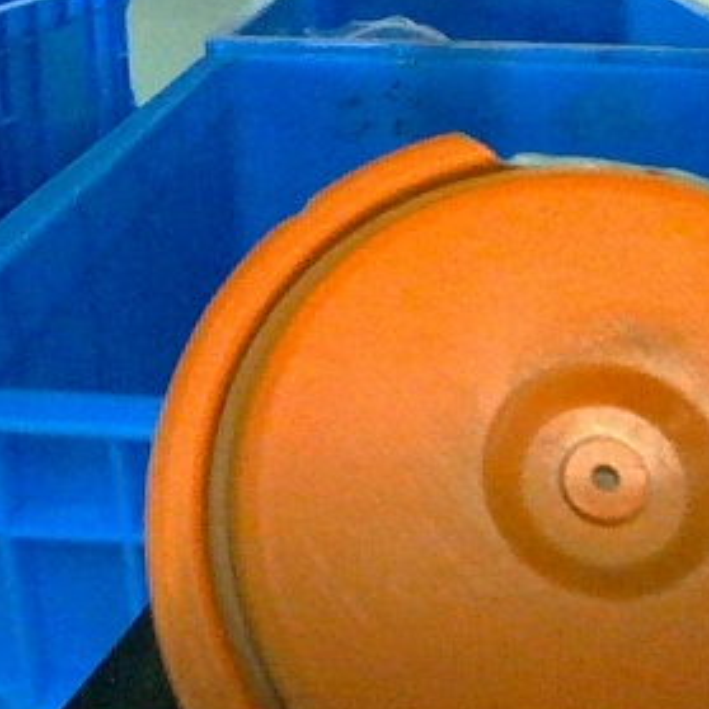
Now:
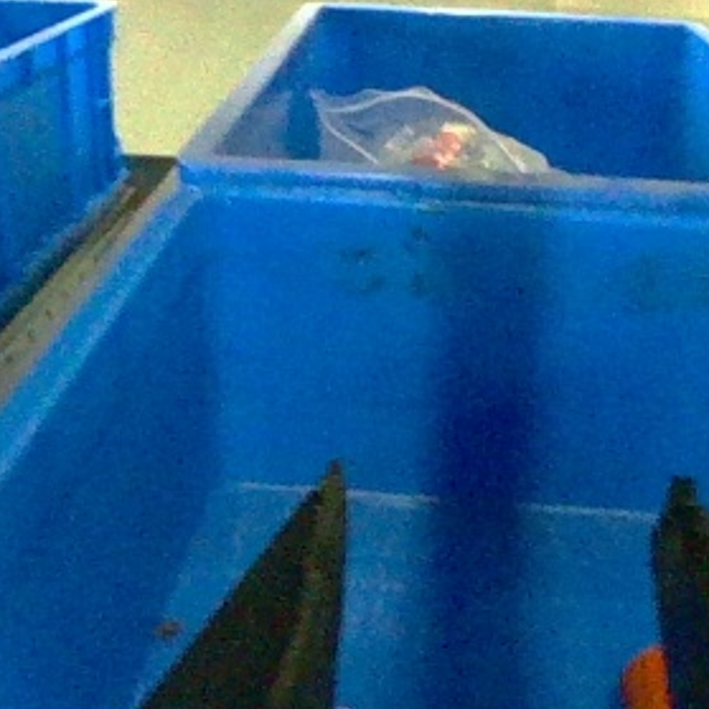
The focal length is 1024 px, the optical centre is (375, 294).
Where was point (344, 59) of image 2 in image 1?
[331, 8]
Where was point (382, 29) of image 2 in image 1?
out of view
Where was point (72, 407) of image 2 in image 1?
[152, 147]
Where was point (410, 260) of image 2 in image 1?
[391, 106]
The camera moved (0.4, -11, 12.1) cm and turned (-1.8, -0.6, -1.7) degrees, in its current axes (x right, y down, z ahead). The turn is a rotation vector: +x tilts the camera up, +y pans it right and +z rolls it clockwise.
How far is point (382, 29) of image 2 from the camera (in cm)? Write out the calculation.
Same point in image 1: out of view, so can't triangulate
Depth ≈ 87.5 cm
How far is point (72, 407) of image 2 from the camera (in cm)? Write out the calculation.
Same point in image 1: (152, 147)
Lens distortion: small
Without the rotation = (152, 147) rotated by (1.8, 0.6, 1.7) degrees = (167, 108)
Shift in y = 108 − 407 = -299 px
Pixels from centre = 108 − 294 = -186 px
Depth = (focal length × move down − pixels from centre × move ahead) / shift = (1024 × (-11) − (-186) × 12.1) / (-299) = (-11264 − (-2250.6)) / (-299) = -9013.4 / (-299) = 30.1 cm
